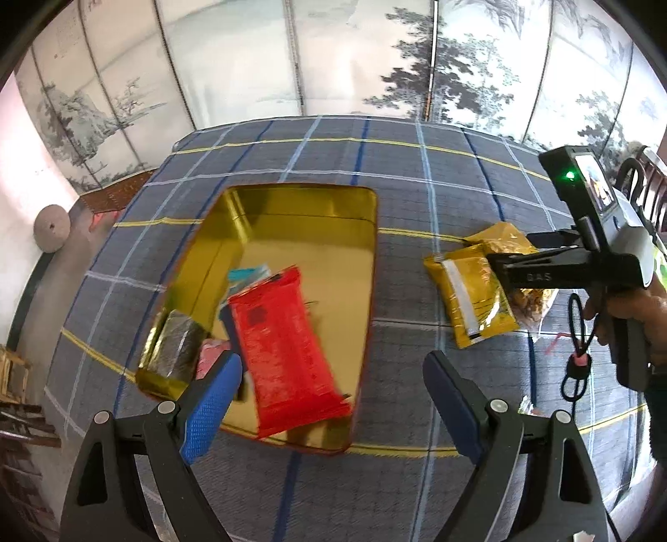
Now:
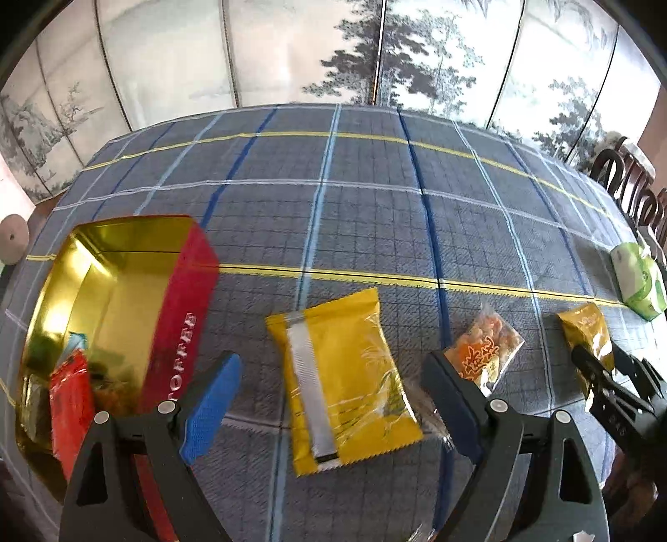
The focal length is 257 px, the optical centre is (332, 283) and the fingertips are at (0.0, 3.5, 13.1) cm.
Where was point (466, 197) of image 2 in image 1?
[520, 198]
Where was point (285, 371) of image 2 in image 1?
[443, 287]
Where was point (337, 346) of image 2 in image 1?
[470, 272]
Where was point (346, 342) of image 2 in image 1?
[475, 270]
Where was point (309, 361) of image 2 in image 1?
[459, 280]
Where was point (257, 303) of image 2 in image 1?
[409, 252]
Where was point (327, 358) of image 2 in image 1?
[467, 278]
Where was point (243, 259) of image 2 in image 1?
[391, 225]
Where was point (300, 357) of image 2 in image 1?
[453, 278]
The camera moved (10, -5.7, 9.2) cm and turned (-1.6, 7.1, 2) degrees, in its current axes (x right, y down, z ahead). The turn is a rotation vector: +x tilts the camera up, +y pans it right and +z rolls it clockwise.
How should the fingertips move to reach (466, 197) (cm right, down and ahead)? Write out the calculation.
Same point in image 1: (520, 198)
Lens distortion: too large to triangulate
Estimated depth ≈ 24.3 cm
Right of the camera ≈ 14.7 cm
Down from the camera ≈ -9.4 cm
Offset = (right, down, depth) − fingertips = (14.7, -9.4, 24.3) − (0.0, 3.5, 13.1) = (14.7, -12.9, 11.2) cm
Between the fingers? no
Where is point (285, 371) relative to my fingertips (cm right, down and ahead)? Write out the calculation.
Same point in image 1: (443, 287)
Lens distortion: too large to triangulate
Estimated depth ≈ 13.8 cm
Right of the camera ≈ -2.6 cm
Down from the camera ≈ 5.0 cm
Offset = (right, down, depth) − fingertips = (-2.6, 5.0, 13.8) − (0.0, 3.5, 13.1) = (-2.6, 1.5, 0.7) cm
Between the fingers? maybe
